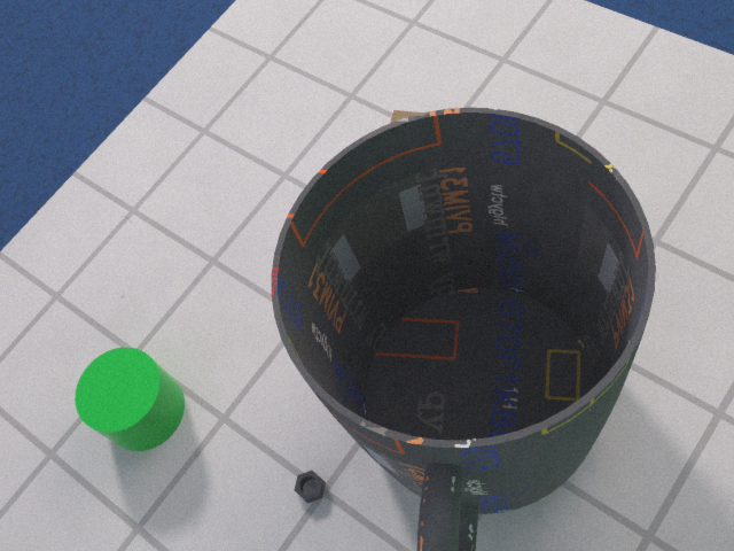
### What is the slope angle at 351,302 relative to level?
86 deg.

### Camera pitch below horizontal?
61 deg.

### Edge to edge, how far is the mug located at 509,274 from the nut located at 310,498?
2.1 centimetres.

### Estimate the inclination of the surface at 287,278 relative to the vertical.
1 deg.

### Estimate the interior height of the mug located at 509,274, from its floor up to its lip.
10.1 centimetres.

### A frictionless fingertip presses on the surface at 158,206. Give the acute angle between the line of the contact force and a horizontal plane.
90 deg.

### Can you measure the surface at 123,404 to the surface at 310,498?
7.6 centimetres.

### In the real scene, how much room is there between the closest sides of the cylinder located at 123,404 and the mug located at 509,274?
6.8 centimetres.

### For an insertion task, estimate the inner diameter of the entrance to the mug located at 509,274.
9.6 centimetres.

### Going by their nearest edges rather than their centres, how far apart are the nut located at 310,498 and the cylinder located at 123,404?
5.4 centimetres.

